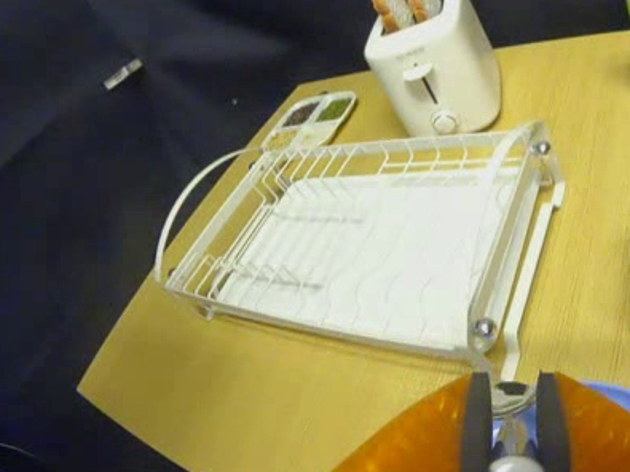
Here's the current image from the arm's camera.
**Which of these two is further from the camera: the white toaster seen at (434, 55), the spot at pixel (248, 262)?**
spot at pixel (248, 262)

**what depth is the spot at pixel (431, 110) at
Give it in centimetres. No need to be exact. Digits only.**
57

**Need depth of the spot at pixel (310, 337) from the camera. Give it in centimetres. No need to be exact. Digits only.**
52

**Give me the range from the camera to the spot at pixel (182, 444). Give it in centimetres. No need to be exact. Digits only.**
52

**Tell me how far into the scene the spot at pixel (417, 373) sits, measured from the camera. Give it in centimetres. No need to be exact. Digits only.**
42

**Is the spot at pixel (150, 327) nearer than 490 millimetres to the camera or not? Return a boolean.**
false

